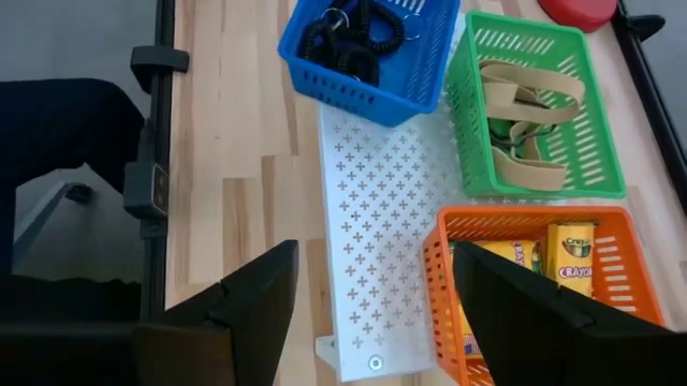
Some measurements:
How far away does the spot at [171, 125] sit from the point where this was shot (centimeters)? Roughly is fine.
Somewhere near 39 cm.

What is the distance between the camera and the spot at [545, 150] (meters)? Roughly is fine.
0.32 m from the camera.

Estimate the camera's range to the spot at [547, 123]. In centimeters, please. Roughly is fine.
Roughly 29 cm from the viewpoint.

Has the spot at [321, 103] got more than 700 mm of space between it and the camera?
no

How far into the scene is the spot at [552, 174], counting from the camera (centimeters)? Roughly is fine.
Roughly 24 cm.

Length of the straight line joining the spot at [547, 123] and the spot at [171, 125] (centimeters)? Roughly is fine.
They're about 38 cm apart.

